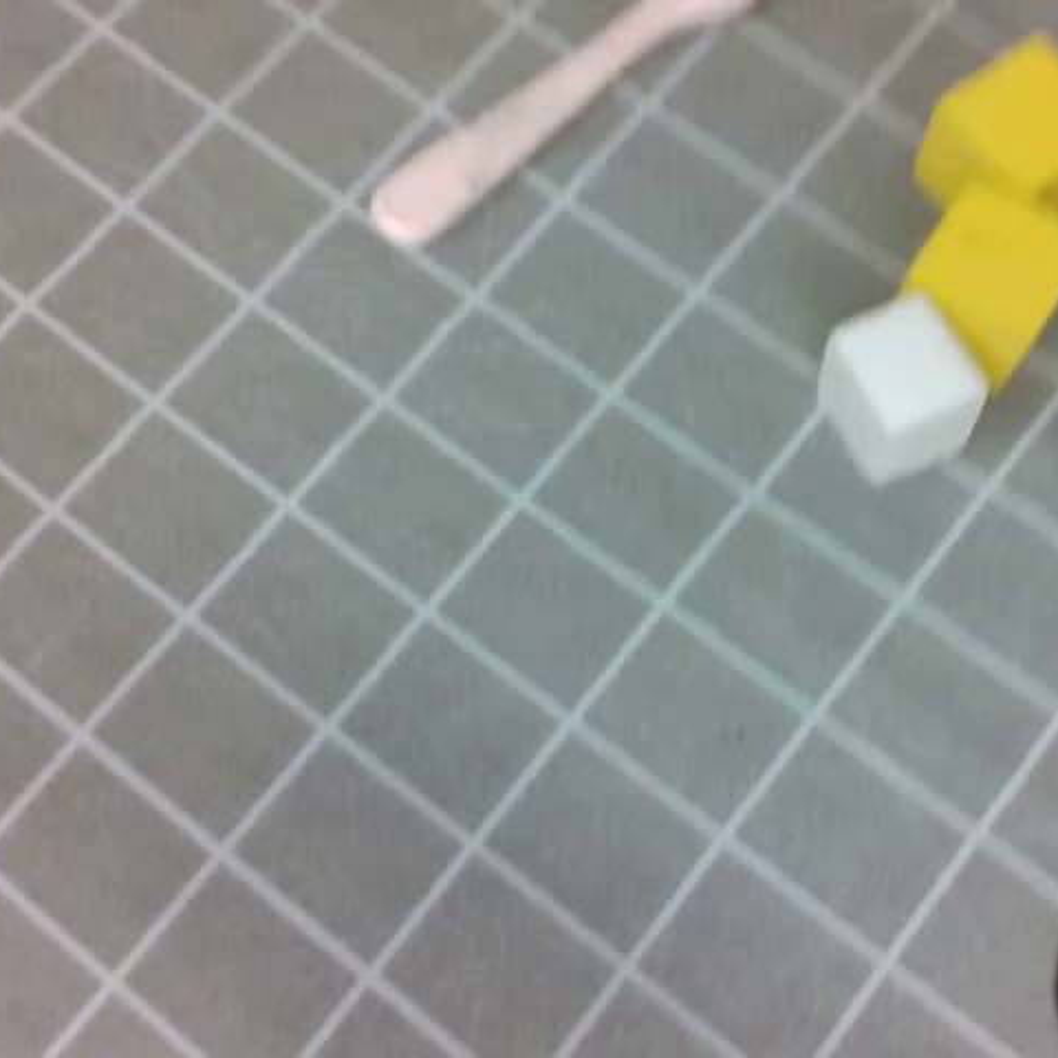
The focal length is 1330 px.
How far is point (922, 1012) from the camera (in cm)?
33.4
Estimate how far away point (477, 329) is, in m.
0.377
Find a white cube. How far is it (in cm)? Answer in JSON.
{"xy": [902, 391], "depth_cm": 33.5}
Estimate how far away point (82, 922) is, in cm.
33.7
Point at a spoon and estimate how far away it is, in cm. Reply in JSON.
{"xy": [448, 177], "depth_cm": 38.3}
